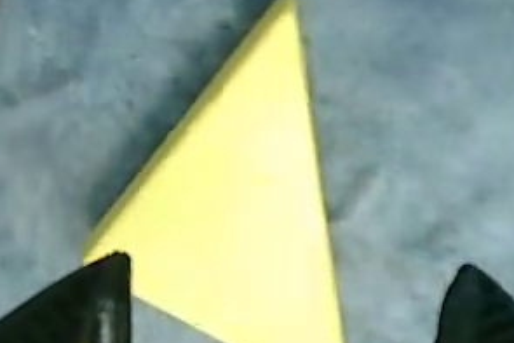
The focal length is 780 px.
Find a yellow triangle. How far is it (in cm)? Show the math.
Pixel: (241, 209)
Edge pixels: (94, 230), (323, 197)
Apparent size = √((323 − 94)² + (230 − 197)²) = 231 px
Physical size ≈ 4.6 cm
Distance = focal length × physical size / apparent size = 780 × 4.6 / 231 = 15.5 cm
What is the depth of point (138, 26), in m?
0.136
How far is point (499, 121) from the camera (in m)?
0.139
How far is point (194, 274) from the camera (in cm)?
15.7
